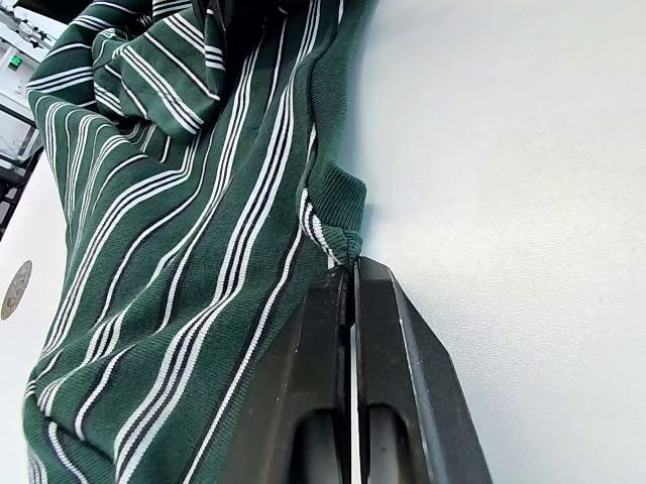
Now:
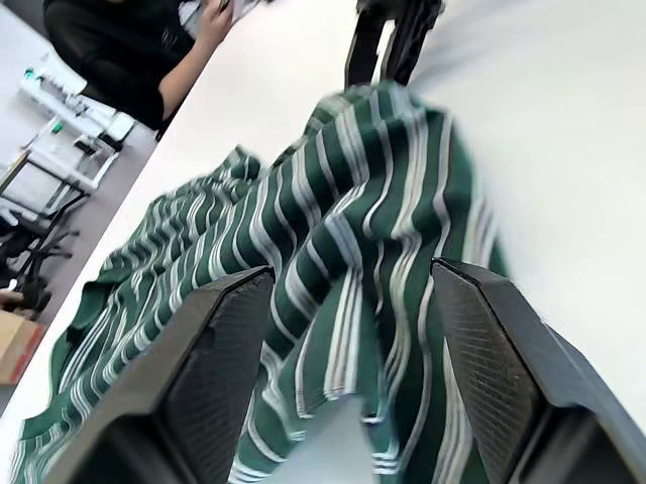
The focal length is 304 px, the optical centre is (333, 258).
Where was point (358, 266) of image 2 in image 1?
moved
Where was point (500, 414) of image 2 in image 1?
on the gripper
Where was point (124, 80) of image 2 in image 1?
out of view
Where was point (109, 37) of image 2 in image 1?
out of view
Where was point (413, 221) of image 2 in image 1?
moved
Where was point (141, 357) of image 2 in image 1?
on the gripper
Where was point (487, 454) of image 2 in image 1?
on the gripper
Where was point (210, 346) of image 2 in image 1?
on the gripper
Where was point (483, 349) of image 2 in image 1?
on the gripper
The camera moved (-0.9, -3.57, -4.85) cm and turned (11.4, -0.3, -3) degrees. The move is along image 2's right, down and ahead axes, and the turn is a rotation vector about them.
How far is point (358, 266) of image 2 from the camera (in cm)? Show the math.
Same point in image 1: it moved, so can't triangulate
Depth ≈ 15.2 cm
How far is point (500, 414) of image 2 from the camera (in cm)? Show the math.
Same point in image 1: it moves with the camera, so can't triangulate
Depth ≈ 6.1 cm
